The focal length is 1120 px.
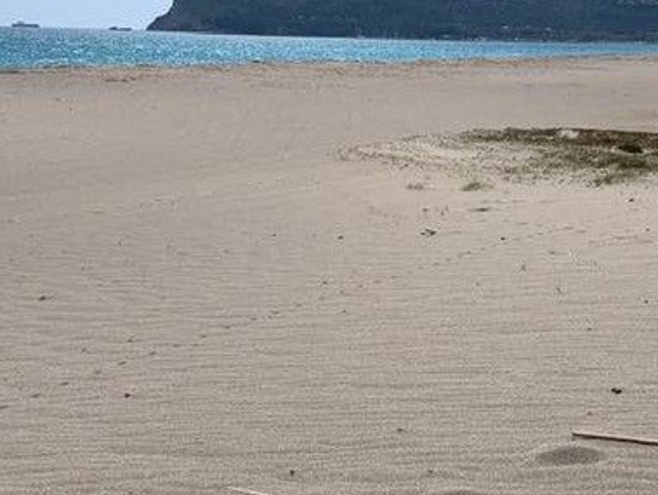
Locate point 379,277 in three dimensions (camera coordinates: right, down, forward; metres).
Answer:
(0.41, 0.24, 9.04)

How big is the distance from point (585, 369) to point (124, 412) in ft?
8.22

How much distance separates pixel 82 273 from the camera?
971cm

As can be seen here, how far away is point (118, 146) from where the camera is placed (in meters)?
20.4

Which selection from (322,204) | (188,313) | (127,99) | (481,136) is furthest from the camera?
(127,99)

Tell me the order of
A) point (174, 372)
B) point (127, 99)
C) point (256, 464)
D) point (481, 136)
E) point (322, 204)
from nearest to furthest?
point (256, 464), point (174, 372), point (322, 204), point (481, 136), point (127, 99)

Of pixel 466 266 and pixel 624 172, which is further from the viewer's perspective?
pixel 624 172

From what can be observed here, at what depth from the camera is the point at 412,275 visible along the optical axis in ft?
29.7

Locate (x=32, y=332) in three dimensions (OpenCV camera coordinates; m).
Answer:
(-2.03, 0.59, 7.86)

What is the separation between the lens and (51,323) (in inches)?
318

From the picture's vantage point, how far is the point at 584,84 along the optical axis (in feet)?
153

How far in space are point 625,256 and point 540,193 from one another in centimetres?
428

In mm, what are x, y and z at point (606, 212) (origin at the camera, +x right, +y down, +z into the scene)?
(2943, -371, 11741)

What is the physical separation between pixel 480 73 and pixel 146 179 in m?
40.2

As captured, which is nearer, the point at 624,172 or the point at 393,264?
the point at 393,264

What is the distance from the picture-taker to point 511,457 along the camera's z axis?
4.84 m

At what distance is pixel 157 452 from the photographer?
5.28 m

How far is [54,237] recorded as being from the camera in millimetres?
11460

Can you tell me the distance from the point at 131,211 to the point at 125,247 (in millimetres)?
2286

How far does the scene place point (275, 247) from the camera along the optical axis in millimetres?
10626

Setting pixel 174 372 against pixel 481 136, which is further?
pixel 481 136

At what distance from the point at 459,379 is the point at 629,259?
11.9 feet

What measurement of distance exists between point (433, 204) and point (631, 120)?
17185mm
